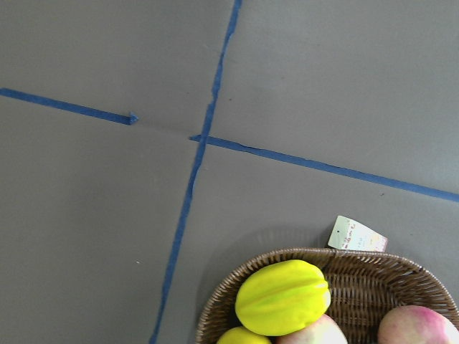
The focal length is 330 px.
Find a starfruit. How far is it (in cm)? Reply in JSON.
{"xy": [284, 297], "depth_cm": 34.2}
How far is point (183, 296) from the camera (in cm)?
40.9
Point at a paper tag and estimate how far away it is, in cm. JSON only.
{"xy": [349, 234], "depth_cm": 41.3}
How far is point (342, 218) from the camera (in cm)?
42.2
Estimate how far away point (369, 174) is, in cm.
43.1
